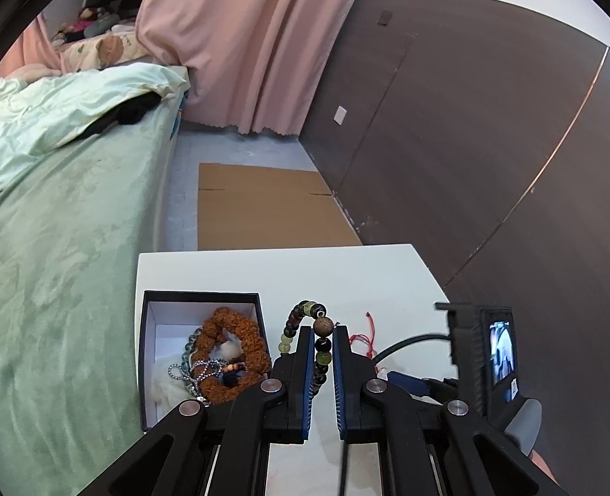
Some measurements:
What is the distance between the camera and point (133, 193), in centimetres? Point (133, 193) sits about 36.3 cm away.
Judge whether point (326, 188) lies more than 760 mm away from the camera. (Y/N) Y
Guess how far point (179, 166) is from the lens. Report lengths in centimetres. It's roughly 118.5 cm from the lens.
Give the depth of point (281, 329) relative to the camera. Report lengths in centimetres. Roughly 27.6 cm.
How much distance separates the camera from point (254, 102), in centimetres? It's about 137.7 cm away.
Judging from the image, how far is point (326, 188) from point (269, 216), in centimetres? 43.9 cm or so.
